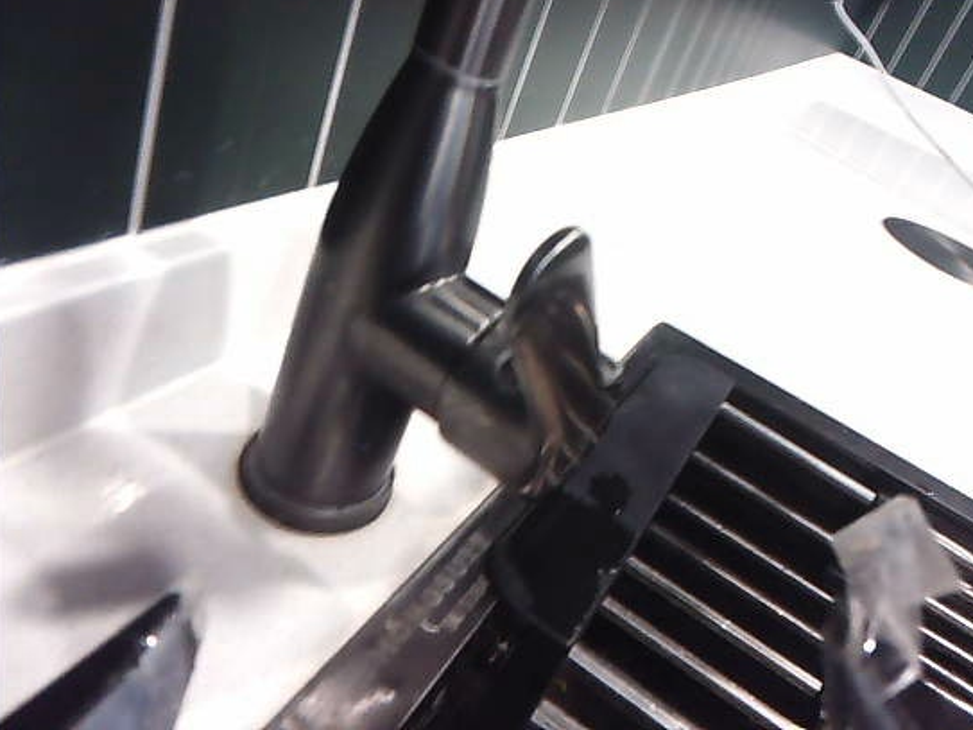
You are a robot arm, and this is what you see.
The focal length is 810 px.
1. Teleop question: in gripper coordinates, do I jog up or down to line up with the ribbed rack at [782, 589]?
Down
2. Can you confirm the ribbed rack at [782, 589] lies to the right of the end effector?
Yes
